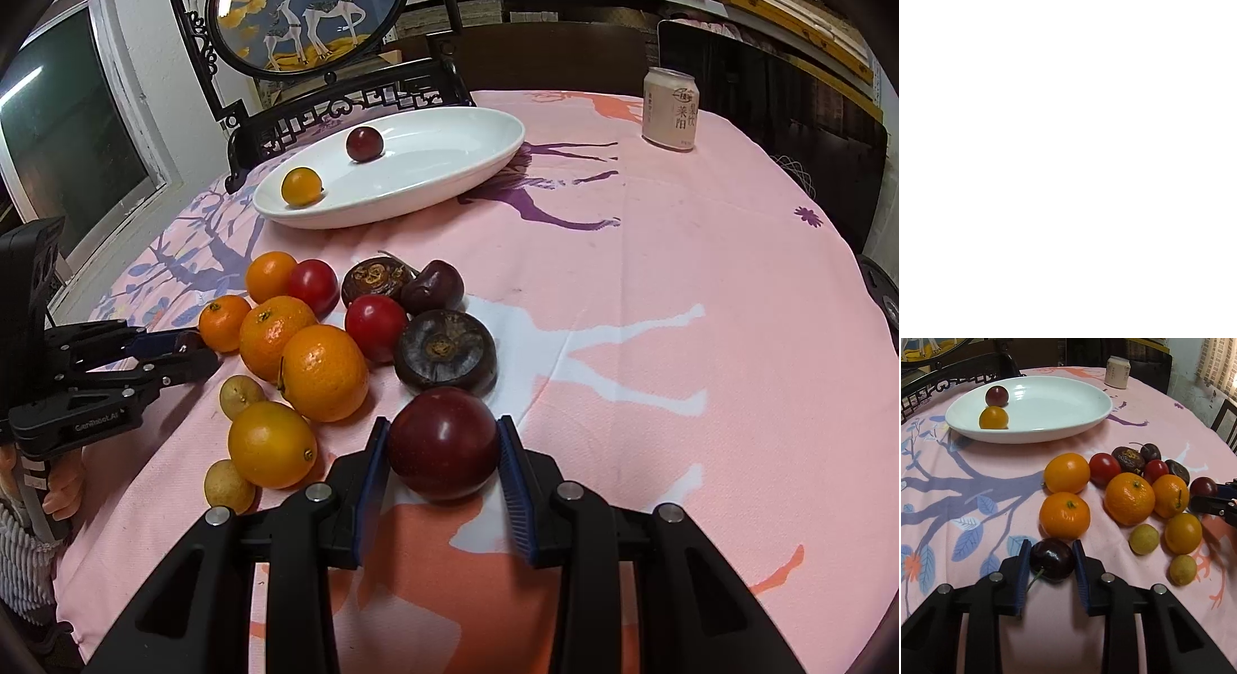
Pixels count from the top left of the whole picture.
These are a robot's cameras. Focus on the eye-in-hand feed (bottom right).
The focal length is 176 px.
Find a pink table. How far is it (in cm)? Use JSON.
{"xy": [909, 495], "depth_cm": 15.5}
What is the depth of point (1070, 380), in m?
0.294
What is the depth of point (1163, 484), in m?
0.131
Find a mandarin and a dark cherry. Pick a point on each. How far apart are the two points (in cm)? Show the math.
Mandarin: at (1065, 516), depth ≈ 11.7 cm
Dark cherry: at (1051, 559), depth ≈ 10.2 cm
Difference in the image plane ≈ 2.7 cm
Depth difference = 11.7 - 10.2 = 1.5 cm
Distance = sqrt(difference in the image plane^2 + depth difference^2) = sqrt(2.7^2 + 1.5^2) = 3.1 cm
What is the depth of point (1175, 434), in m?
0.247
